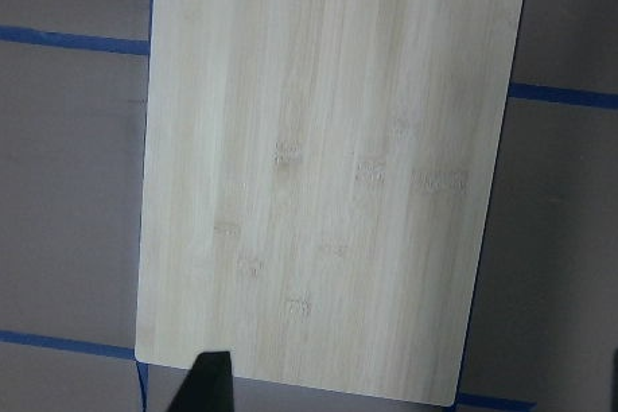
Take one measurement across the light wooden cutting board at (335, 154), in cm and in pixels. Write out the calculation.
Real span ≈ 24.1 cm
Endpoints: (147, 130), (490, 175)
Apparent span = √((490 − 147)² + (175 − 130)²) = 346 px
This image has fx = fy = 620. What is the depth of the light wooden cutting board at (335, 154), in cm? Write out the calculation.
Depth = focal length × real span ÷ apparent span = 620 × 24.1 ÷ 346 = 43.2 cm
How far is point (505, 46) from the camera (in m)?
0.412
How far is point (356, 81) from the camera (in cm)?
42.1
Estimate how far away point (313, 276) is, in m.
0.451
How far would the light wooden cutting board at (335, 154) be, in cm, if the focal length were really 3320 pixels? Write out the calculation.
Depth = focal length × real span ÷ apparent span = 3320 × 24.1 ÷ 346 = 231.2 cm
